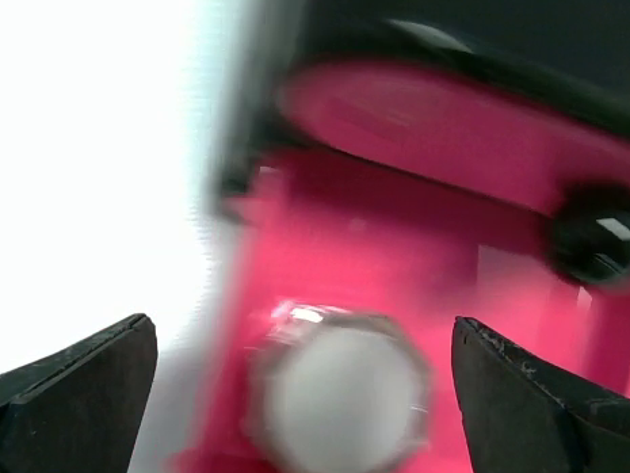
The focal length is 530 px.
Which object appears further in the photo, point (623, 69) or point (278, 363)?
point (278, 363)

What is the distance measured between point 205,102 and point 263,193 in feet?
0.340

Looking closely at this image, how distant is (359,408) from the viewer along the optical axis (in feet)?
0.581

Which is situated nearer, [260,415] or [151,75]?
[260,415]

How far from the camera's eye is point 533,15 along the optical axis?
0.105 m

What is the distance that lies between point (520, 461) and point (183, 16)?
261 mm

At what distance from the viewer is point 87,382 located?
10.6cm

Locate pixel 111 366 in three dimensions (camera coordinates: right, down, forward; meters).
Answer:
(-0.046, 0.029, 0.118)

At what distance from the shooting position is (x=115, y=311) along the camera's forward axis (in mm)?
246

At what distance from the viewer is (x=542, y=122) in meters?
0.112

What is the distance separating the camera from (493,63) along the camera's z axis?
10.2 cm

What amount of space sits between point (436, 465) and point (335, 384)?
0.234ft

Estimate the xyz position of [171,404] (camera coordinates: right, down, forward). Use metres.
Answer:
(-0.068, 0.079, 0.246)

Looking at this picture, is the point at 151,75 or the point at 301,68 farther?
the point at 151,75

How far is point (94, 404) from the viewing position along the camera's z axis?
0.358 ft

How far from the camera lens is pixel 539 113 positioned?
0.110 metres

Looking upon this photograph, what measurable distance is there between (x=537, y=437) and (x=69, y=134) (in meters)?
0.240

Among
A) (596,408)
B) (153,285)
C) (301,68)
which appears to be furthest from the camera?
(153,285)

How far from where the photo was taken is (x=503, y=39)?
4.03 inches

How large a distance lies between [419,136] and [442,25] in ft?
0.117

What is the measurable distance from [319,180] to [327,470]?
0.103 metres

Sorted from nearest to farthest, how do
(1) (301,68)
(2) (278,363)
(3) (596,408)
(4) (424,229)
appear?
1. (3) (596,408)
2. (1) (301,68)
3. (2) (278,363)
4. (4) (424,229)

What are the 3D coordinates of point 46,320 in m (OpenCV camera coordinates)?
(-0.121, 0.038, 0.237)
